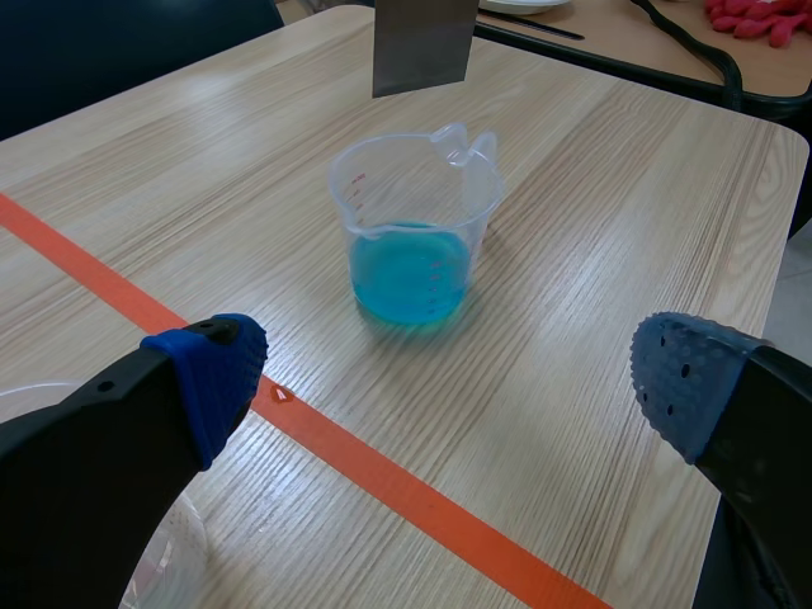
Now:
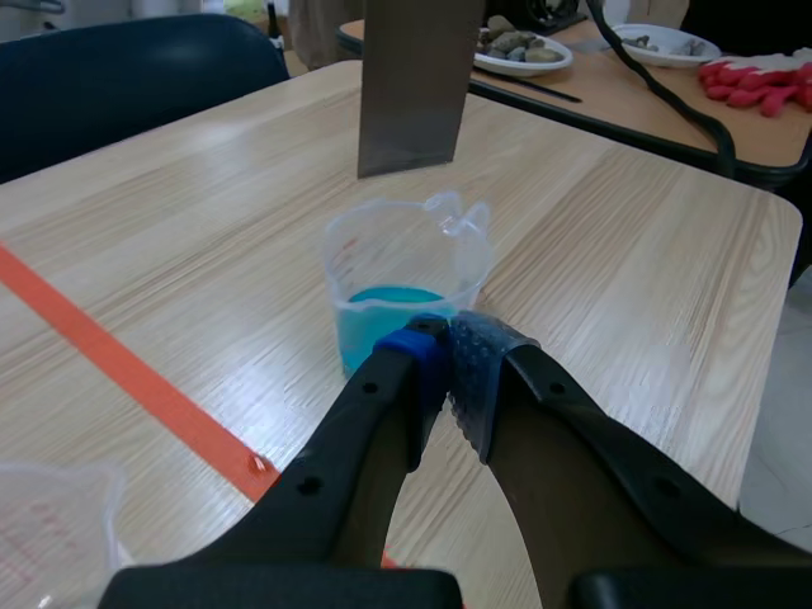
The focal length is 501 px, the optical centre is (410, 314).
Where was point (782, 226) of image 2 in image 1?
[788, 156]
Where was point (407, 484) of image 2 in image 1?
[423, 408]
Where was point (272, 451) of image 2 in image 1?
[292, 381]
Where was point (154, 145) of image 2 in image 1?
[151, 96]
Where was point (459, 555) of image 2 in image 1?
[478, 469]
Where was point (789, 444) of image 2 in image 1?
hidden
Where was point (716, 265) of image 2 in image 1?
[722, 196]
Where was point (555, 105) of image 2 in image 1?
[556, 44]
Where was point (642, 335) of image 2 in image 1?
[649, 265]
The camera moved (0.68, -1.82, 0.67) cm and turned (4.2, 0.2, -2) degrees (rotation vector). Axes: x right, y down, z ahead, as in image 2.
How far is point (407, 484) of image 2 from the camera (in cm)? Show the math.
Match in image 1: (423, 408)
Lens distortion: small
Corrected for the turn = (423, 408) rotated by (-4.2, -0.2, 2) degrees = (417, 447)
Disparity in y = 447 - 484 = -37 px
Pixels from centre = 447 - 314 = 133 px
Depth = (focal length · move down - pixels from centre · move ahead) / disparity = (501 · (-1.82) - 133 · 0.67) / (-37) = (-911.82 - 89.11) / (-37) = -1000.93 / (-37) = 27.1 cm
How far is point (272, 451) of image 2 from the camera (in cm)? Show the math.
Match in image 1: (292, 381)
Lens distortion: small
Corrected for the turn = (292, 381) rotated by (-4.2, -0.2, 2) degrees = (286, 415)
Disparity in y = 415 - 451 = -36 px
Pixels from centre = 415 - 314 = 101 px
Depth = (focal length · move down - pixels from centre · move ahead) / disparity = (501 · (-1.82) - 101 · 0.67) / (-36) = (-911.82 - 67.67) / (-36) = -979.49 / (-36) = 27.2 cm
